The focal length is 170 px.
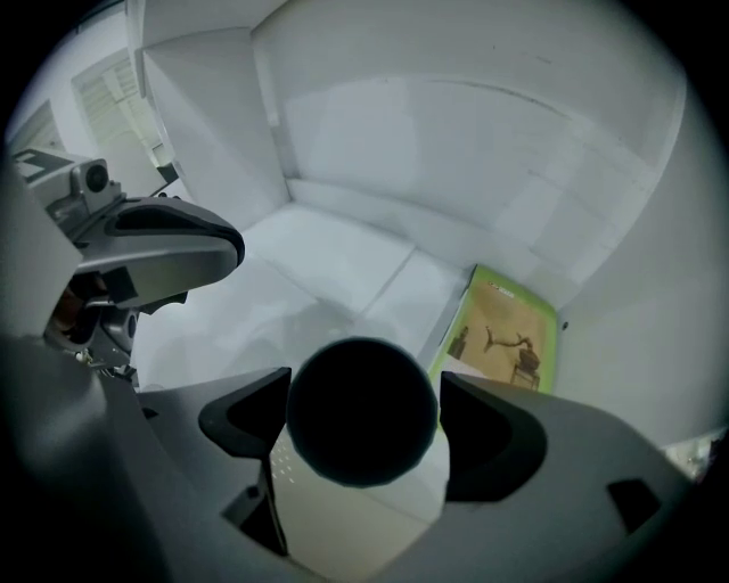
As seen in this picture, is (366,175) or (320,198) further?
(320,198)

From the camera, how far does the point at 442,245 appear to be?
0.937 feet

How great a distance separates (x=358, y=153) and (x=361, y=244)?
17.4cm

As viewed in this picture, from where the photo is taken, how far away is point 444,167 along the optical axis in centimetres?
20.8

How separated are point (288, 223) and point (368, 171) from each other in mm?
247

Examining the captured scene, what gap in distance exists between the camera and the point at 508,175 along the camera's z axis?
16.1cm

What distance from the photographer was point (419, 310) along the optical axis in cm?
24.9

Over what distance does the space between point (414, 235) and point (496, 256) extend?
0.484 feet

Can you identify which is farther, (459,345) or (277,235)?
(277,235)

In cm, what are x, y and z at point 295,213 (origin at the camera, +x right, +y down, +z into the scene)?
(-19.4, -20.9, 43.8)

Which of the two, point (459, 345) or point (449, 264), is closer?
point (459, 345)

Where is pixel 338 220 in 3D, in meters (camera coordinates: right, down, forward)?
(-0.063, -0.162, 0.392)

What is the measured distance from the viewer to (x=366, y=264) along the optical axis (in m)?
0.304

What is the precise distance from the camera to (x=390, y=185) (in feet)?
0.925

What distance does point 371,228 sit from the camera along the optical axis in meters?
0.358

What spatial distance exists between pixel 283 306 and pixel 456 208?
323 millimetres

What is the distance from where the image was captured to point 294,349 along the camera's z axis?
22.7cm

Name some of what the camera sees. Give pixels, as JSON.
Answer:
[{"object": "dark cup", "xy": [362, 413]}]
